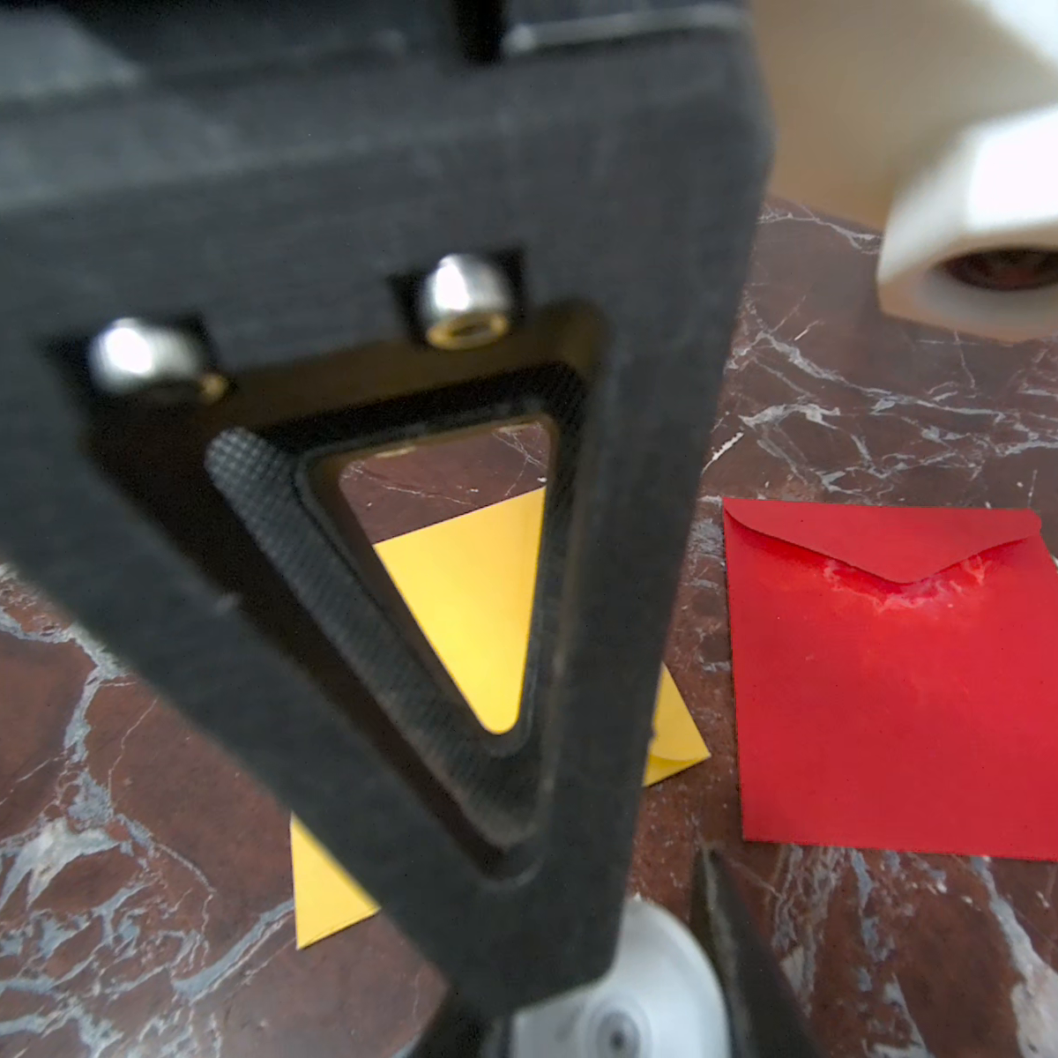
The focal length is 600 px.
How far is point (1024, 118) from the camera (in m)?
0.064
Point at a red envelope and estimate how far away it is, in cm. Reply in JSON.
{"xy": [930, 697], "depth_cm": 17.3}
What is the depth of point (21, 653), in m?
0.192
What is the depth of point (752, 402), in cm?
25.9
